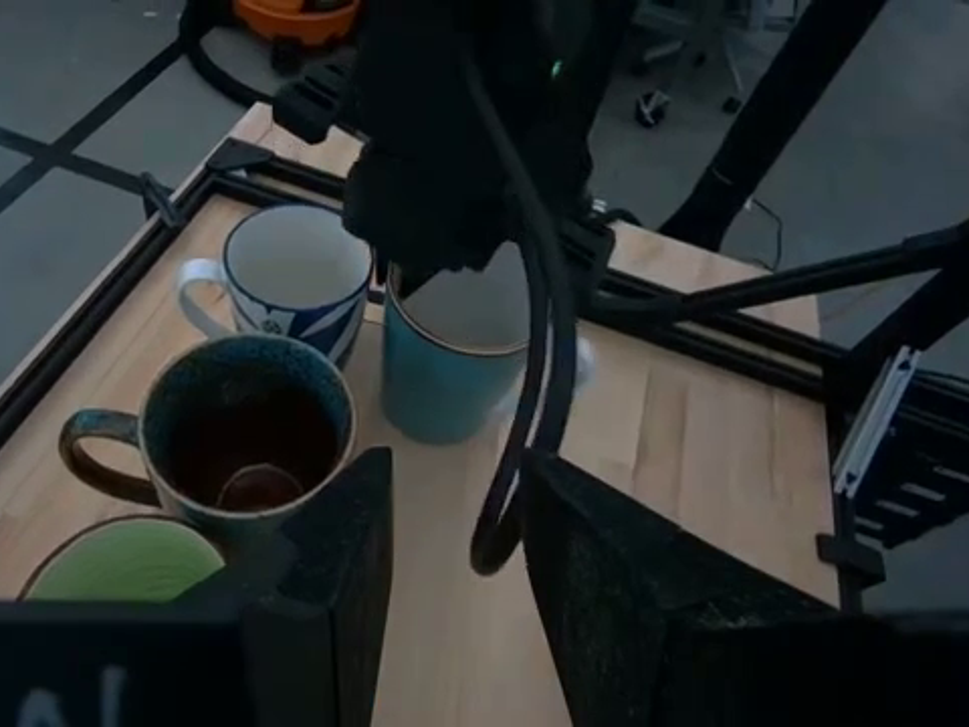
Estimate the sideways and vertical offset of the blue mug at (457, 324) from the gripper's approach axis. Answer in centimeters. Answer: right 1.7, down 4.5
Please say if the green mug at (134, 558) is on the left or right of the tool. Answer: left
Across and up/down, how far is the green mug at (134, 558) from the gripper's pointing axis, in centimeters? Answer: left 12.6, down 11.4
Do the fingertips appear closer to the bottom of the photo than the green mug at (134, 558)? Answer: no
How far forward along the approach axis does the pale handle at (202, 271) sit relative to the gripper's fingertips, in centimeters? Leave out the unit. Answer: 26.9
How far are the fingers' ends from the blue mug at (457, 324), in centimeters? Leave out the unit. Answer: 25.9
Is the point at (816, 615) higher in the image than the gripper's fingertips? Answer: no
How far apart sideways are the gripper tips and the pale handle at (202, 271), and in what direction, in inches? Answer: left 5.0
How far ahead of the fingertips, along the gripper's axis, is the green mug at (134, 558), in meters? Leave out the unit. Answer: 0.135
